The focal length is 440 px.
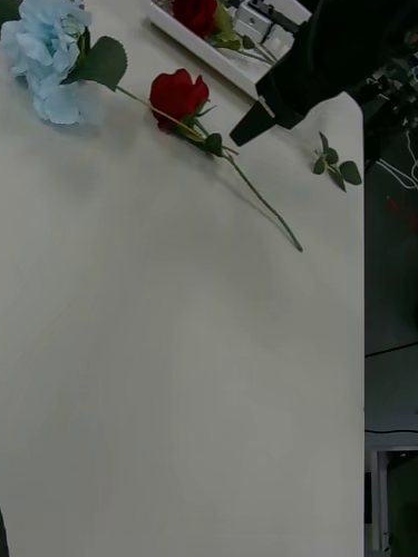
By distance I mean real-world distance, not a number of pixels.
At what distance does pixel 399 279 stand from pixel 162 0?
79.34 inches

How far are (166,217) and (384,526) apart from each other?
58.1cm

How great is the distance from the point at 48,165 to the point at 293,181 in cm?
42.0

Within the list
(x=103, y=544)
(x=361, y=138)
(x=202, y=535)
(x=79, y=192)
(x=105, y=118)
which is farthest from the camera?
(x=361, y=138)

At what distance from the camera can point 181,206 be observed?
55.6 centimetres

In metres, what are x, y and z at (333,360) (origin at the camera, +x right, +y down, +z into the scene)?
(0.161, 0.106, 0.562)

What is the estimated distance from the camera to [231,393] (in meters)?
0.445

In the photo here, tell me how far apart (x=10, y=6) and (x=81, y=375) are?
484mm

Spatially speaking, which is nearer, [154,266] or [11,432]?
[11,432]

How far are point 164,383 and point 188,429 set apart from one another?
0.157 feet

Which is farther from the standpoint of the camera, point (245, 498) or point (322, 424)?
point (322, 424)

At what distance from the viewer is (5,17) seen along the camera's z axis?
1.780 ft

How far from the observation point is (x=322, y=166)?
82.5 cm

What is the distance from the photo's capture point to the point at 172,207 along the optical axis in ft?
1.788

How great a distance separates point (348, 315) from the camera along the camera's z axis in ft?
2.067

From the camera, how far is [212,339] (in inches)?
18.48

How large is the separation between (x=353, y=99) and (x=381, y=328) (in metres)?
1.238

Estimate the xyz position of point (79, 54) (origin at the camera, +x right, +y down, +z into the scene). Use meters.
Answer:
(-0.141, -0.245, 0.483)

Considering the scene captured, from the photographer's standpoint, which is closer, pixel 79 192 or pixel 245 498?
pixel 245 498

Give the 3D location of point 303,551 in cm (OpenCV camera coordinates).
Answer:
(8.8, 25.6, 39.5)

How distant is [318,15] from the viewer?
0.444 metres

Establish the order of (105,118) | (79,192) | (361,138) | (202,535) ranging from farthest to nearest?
(361,138) > (105,118) > (79,192) > (202,535)

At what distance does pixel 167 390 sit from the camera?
40.7cm
